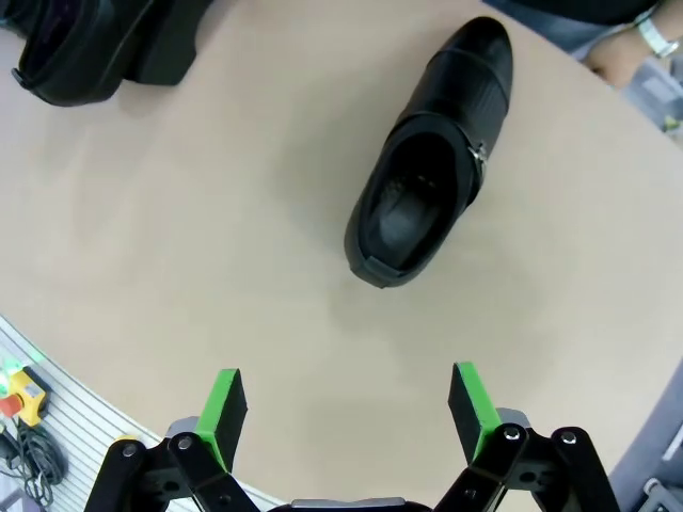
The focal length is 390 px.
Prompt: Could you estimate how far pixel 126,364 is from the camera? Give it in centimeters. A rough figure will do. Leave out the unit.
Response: 39

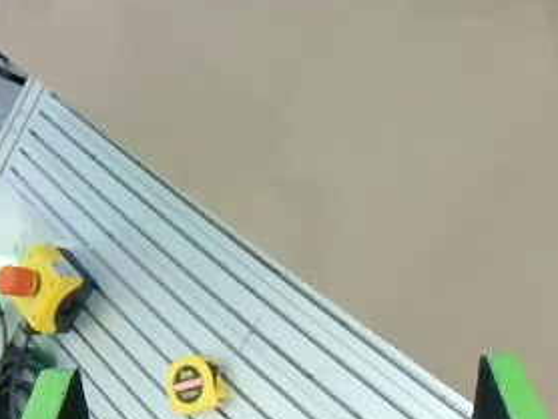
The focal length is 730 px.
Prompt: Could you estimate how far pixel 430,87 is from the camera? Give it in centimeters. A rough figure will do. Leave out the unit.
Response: 50

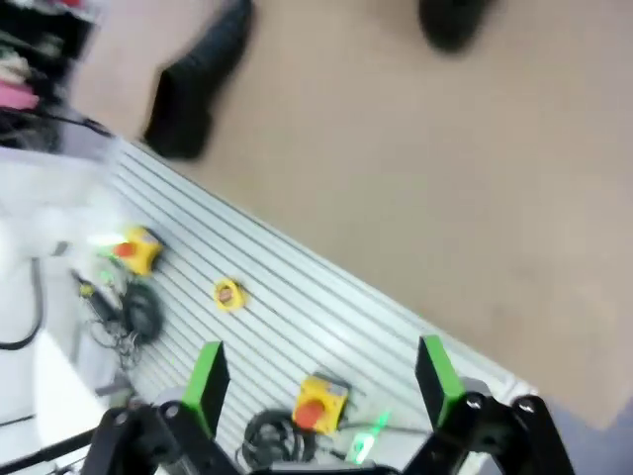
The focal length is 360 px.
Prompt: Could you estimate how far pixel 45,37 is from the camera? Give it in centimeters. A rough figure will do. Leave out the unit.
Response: 105

